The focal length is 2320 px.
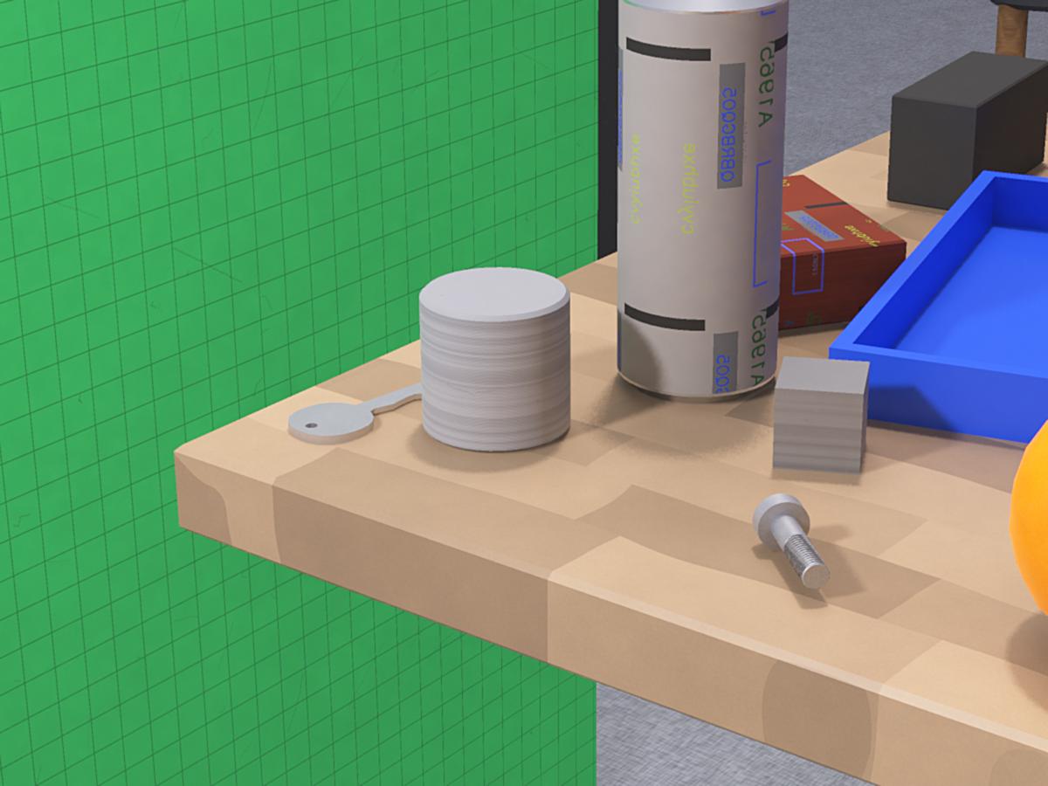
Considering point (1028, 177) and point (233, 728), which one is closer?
point (1028, 177)

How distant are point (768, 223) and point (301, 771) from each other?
0.739 m

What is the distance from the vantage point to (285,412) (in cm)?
75.2

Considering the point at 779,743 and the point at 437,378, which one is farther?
the point at 437,378

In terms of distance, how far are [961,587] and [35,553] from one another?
65.3cm

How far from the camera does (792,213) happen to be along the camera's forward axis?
848mm

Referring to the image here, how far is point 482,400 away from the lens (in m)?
0.712

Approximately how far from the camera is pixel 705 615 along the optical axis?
620 mm

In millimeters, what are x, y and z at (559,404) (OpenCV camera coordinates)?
(11, 4, 724)

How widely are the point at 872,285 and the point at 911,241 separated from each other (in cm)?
9.1

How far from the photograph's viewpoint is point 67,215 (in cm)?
113.9

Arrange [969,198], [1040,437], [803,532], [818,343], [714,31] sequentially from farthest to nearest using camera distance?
[969,198]
[818,343]
[714,31]
[803,532]
[1040,437]

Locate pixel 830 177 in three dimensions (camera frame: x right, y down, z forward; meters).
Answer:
(0.130, -0.091, 0.984)

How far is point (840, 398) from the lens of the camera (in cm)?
69.5

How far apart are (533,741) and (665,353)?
0.874 meters

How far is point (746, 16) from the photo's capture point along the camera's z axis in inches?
27.76

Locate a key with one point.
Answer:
[346, 417]

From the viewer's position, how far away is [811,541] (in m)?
0.661

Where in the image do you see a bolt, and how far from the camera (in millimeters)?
(790, 536), 639 millimeters
